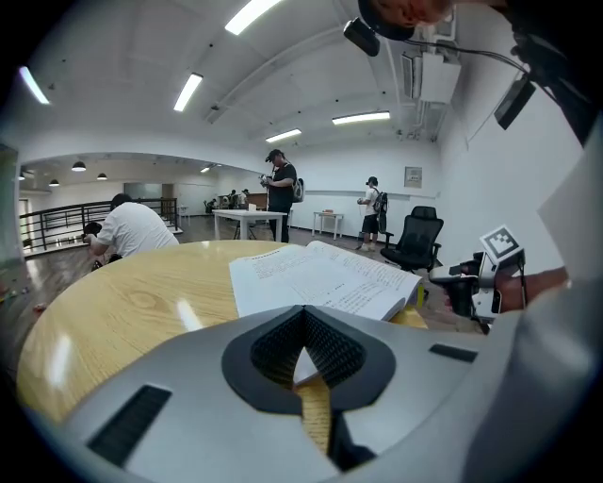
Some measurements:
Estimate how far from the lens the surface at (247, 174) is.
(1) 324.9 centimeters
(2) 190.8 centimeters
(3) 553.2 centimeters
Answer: 3
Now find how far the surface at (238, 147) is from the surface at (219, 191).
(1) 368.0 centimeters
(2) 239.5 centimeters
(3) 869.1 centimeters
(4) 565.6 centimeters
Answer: 2
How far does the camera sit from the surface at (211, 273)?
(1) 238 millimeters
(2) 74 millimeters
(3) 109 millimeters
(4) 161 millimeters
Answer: 1
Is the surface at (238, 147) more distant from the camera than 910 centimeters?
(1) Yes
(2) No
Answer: 2
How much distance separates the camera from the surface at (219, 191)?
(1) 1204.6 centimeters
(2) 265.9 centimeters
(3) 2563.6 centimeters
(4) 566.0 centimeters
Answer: 4
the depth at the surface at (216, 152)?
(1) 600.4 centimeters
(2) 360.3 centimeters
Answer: 2
